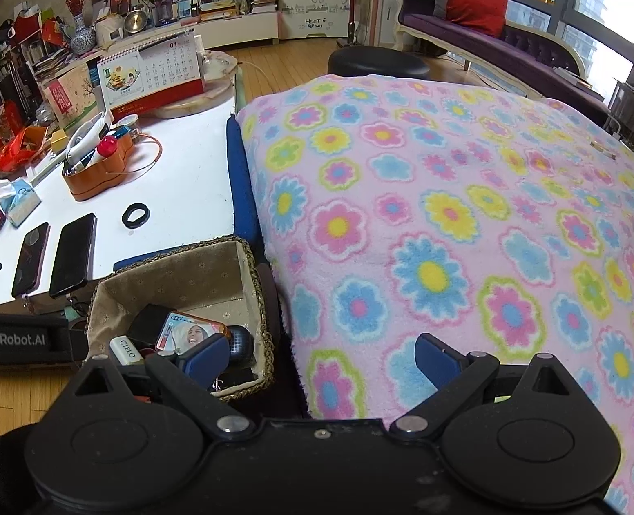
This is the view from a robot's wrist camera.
Input: What depth does the camera see the spot at (407,301) at in centimeters? Round it.
Output: Around 24 cm
Input: Range to the spot at (554,114) in centimeters? Round it.
Output: Around 56 cm
Input: Measure the straight-line distance from the spot at (425,56) to the blanket at pixel (459,221). Use centimeters. Round it.
Output: Around 240 cm
